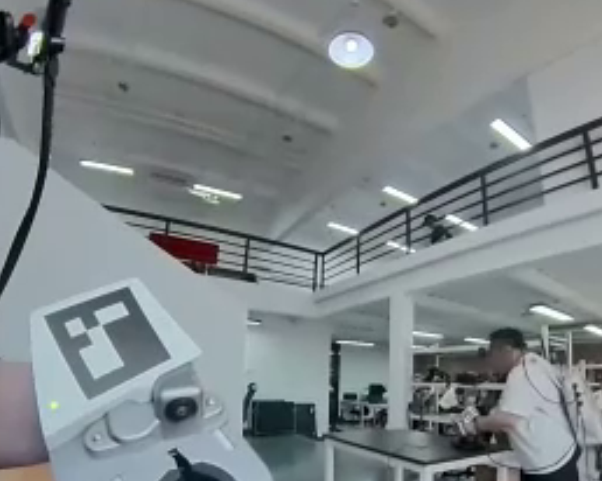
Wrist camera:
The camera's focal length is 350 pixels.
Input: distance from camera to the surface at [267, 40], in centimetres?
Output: 542.8 cm
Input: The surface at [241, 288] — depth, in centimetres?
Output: 599.9 cm
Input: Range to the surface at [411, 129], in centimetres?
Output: 526.9 cm
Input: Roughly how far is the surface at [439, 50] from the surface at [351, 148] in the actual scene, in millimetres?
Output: 2333 mm
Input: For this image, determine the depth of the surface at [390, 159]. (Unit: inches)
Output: 233.6 in
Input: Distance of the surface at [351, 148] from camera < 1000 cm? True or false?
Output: true
